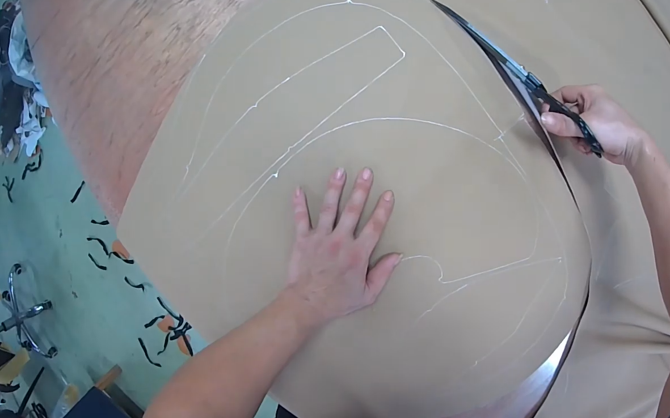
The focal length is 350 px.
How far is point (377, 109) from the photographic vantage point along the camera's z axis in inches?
16.26

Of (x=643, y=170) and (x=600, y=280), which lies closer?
(x=643, y=170)

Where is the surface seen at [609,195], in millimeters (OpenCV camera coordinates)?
(408, -21, 407)

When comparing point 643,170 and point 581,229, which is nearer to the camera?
point 643,170

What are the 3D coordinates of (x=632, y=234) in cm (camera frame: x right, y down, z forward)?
(46.1, 4.2, 40.1)

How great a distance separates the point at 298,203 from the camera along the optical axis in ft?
1.386

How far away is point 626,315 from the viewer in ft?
1.352

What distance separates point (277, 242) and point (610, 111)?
16.92 inches

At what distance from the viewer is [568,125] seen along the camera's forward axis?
1.043 ft

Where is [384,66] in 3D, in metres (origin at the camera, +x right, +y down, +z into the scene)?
(0.055, -0.177, 0.406)

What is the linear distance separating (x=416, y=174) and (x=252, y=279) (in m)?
0.249

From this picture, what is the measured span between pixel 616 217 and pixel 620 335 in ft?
0.707

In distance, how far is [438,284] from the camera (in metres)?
0.435

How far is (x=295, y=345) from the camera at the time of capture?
36.6 centimetres

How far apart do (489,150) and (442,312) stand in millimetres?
226

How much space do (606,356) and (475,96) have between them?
1.619 feet

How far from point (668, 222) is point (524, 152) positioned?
0.715ft

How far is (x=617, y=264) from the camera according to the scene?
1.354ft

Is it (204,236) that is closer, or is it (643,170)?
(643,170)

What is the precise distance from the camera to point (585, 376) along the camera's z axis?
1.415 feet

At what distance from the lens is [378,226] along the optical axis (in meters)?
0.405
